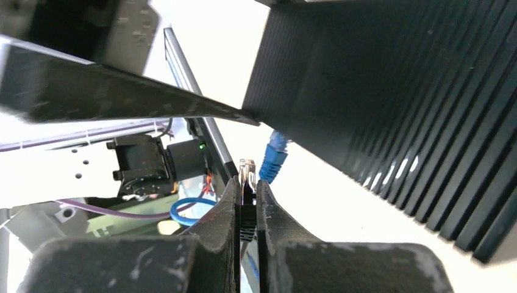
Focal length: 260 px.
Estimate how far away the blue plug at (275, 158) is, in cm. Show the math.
True size ~ 1.2 cm
Edge pixels: (264, 154), (284, 162)
Size in the image = sqrt((284 - 264)**2 + (162 - 154)**2) = 22 px
Distance = focal length * true size / size in the image = 260 * 1.2 / 22 = 14.2 cm
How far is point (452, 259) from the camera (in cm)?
11.9
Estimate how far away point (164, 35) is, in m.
0.576
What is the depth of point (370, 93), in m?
0.098
